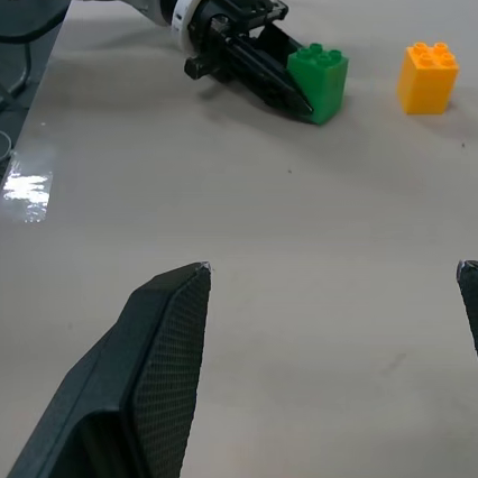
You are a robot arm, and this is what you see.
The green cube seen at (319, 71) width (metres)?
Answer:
approx. 0.034 meters
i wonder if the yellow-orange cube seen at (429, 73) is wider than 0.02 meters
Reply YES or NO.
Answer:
YES
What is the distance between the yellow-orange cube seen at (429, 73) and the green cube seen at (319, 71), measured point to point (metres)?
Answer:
approx. 0.080 meters
